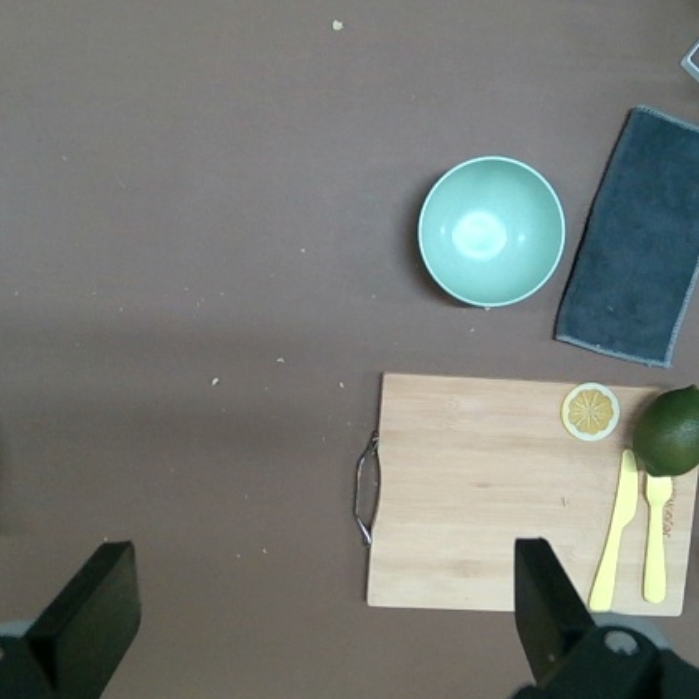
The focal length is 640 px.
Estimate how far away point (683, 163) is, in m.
0.623
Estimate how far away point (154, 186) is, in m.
0.604
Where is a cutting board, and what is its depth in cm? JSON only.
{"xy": [486, 471], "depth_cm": 63.3}
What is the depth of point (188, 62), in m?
0.596
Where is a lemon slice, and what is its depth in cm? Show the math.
Position in the image: (588, 406)
Edge pixels: (562, 411), (618, 411)
Size in pixels = 618 - 562 = 56 px
Real size: about 5.7 cm
Depth = focal length * real size / size in pixels = 640 * 5.7 / 56 = 65.1 cm
